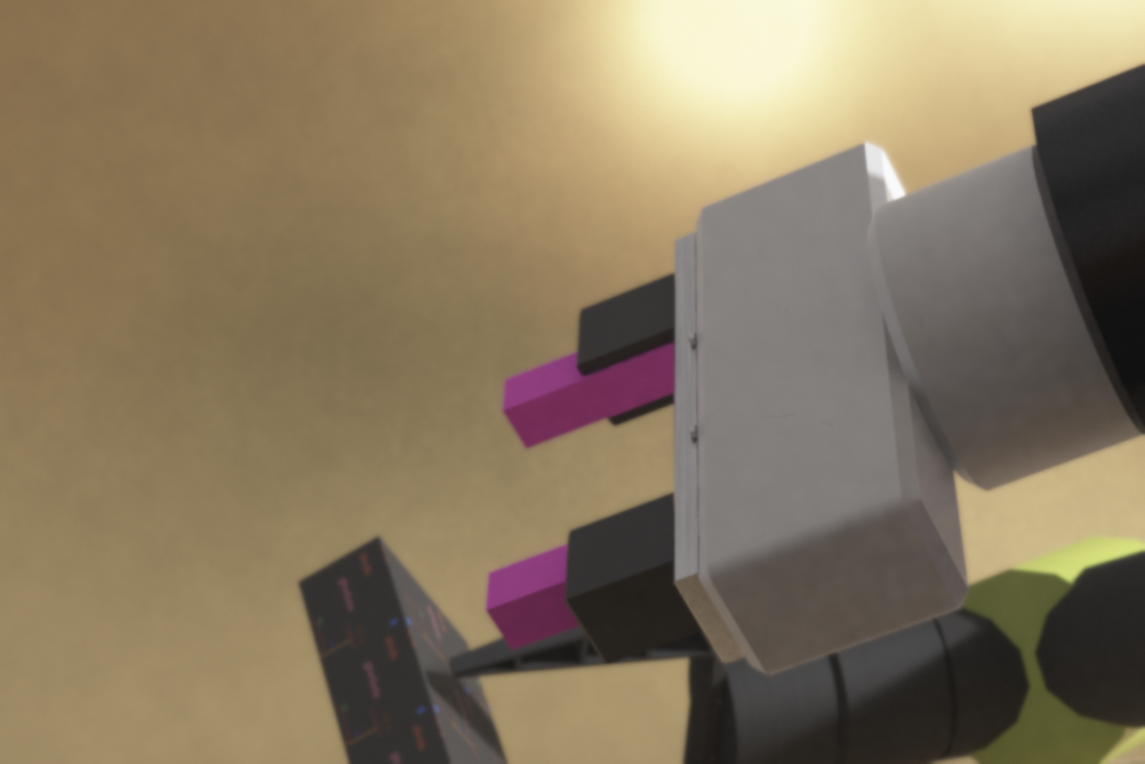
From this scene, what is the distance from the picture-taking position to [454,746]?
1176 mm

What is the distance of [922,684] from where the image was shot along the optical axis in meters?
1.235

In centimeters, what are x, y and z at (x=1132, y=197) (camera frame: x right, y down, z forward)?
(10.8, -3.6, 55.9)

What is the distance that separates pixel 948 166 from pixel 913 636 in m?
2.804

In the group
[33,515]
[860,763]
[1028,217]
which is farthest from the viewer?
[33,515]

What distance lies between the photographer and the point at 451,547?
4.003 metres

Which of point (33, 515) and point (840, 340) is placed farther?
point (33, 515)

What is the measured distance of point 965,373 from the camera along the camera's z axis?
57.6 cm

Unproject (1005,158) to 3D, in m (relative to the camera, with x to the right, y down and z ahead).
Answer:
(0.089, -0.046, 0.594)

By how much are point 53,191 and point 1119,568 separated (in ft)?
9.498

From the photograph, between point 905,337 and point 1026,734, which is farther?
point 1026,734

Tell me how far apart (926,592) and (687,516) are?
2.06 inches

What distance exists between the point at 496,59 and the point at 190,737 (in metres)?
1.025

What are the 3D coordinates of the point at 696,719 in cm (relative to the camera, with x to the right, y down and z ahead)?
(5.4, 14.6, 125.1)

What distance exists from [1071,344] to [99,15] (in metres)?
3.440

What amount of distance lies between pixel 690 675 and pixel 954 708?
0.118 m

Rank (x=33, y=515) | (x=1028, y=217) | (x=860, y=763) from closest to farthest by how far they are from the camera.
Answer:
(x=1028, y=217), (x=860, y=763), (x=33, y=515)

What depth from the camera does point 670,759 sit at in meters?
4.055

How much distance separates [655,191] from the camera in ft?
13.024

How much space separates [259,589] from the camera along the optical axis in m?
3.993

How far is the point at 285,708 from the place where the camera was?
401.2cm

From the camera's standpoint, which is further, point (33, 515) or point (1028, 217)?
point (33, 515)

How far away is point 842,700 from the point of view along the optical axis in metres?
1.228
